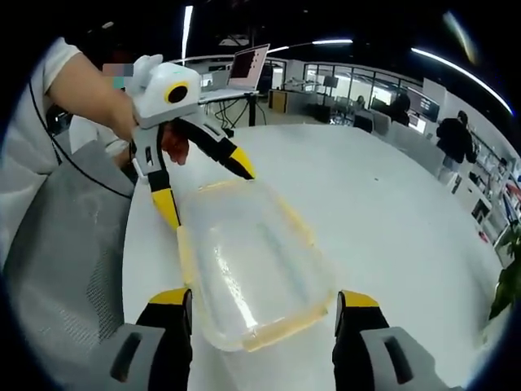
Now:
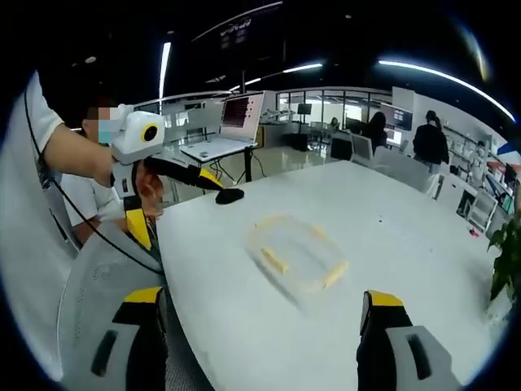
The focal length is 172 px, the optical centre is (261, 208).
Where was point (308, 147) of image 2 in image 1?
[331, 120]
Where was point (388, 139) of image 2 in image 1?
[411, 125]
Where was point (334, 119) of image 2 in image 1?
[361, 97]
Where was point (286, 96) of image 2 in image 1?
[314, 68]
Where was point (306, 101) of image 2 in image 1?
[334, 76]
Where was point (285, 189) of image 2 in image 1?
[279, 136]
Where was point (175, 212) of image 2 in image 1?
hidden
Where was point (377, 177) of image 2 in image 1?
[387, 148]
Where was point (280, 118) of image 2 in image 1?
[305, 88]
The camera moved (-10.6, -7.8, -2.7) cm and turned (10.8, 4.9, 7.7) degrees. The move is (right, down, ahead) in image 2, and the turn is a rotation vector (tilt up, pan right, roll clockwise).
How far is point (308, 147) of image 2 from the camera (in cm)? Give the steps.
In image 1: (331, 120)
Lens distortion: too large to triangulate
Depth: about 491.4 cm
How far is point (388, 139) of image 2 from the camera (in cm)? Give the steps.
In image 1: (411, 125)
Lens distortion: too large to triangulate
Depth: about 214.0 cm
